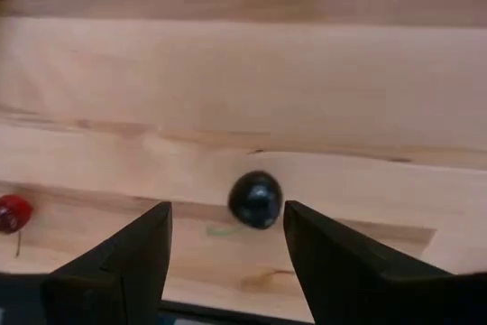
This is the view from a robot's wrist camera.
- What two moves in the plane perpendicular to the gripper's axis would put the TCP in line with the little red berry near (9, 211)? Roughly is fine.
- 12 cm left and 3 cm down
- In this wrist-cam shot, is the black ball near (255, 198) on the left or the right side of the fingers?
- right
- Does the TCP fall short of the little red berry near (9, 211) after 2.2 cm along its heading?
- yes
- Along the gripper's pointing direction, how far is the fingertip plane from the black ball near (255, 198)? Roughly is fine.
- approx. 2 cm
